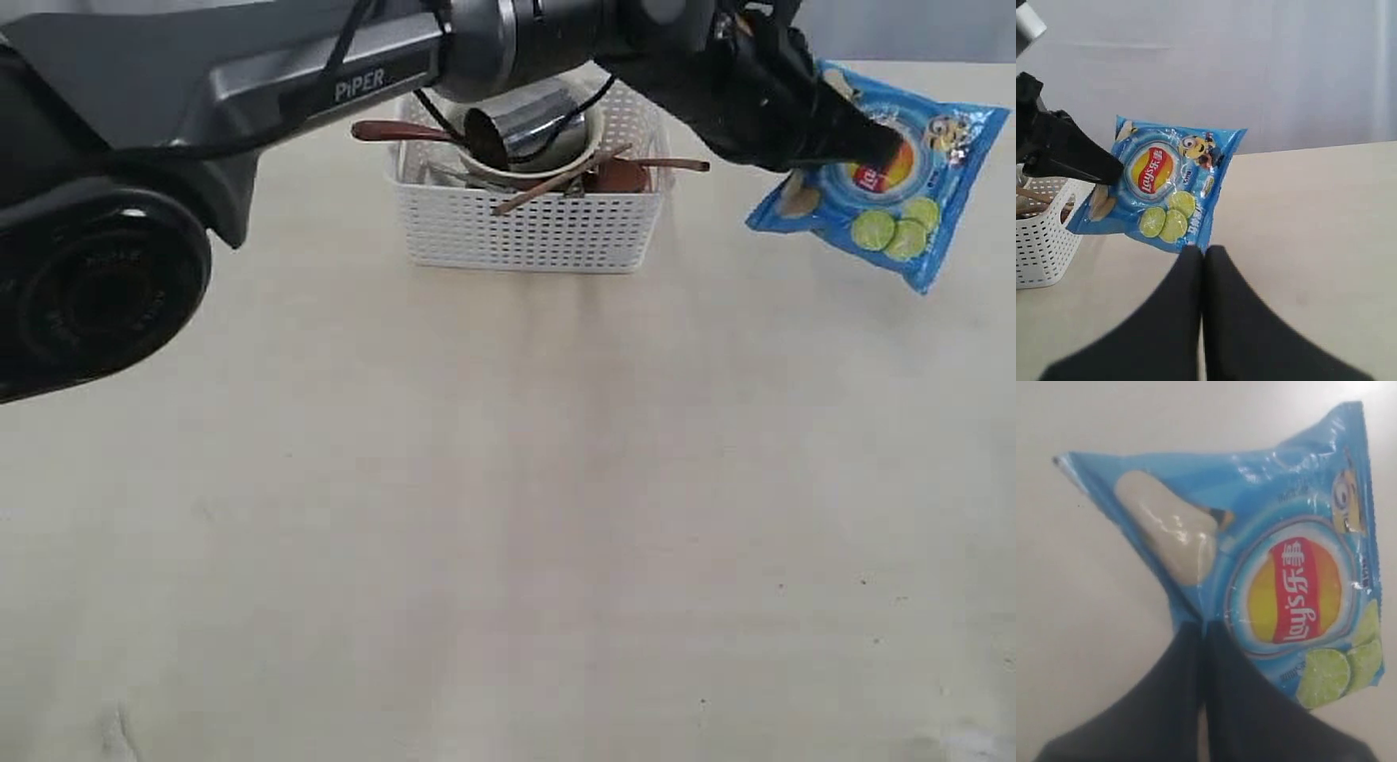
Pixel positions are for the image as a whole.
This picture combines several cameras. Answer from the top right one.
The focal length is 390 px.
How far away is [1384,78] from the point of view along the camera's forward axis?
783 mm

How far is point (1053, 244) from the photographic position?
42.4 centimetres

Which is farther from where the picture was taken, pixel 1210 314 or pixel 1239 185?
pixel 1239 185

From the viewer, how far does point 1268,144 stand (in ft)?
2.79

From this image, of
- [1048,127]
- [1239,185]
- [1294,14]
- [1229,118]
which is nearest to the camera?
[1048,127]

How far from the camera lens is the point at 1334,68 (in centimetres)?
76.6

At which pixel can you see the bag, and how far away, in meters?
[1167, 187], 0.291 meters

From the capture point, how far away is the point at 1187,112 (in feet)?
2.62

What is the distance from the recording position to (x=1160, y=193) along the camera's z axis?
29.1 centimetres

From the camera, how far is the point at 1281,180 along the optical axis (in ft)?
2.02

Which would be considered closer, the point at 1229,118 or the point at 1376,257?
the point at 1376,257

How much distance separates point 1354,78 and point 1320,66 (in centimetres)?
7.6

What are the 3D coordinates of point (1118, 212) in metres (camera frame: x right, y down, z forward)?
(-0.067, 0.017, 0.297)

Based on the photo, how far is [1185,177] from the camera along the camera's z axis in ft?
0.95

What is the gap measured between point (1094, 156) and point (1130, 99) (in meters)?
0.52

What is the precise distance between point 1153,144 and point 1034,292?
0.23 m

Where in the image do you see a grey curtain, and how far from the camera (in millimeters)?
(1258, 71), 761 millimeters

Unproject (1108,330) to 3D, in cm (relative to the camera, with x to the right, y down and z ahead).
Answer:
(-9.2, 13.0, 37.0)

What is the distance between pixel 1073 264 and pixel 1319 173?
38.9cm
